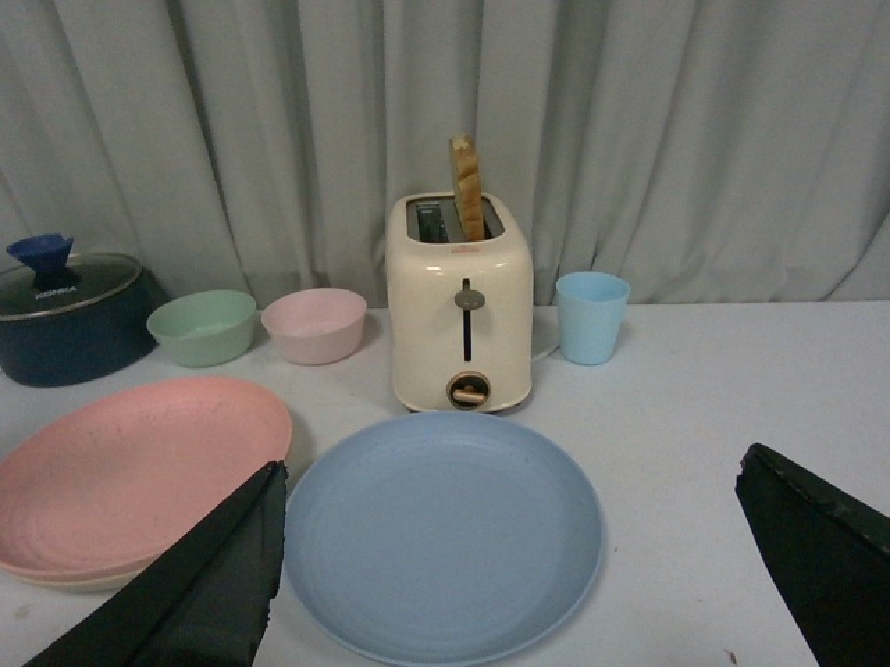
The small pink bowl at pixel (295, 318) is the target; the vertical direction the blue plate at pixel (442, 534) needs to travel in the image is up.
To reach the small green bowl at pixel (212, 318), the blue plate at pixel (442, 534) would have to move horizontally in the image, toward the left.
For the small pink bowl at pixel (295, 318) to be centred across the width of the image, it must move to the right.
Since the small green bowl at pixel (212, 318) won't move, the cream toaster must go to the left in the image to meet it.
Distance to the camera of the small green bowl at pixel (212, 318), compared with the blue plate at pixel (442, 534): farther.
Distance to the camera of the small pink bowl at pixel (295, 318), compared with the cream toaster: farther.
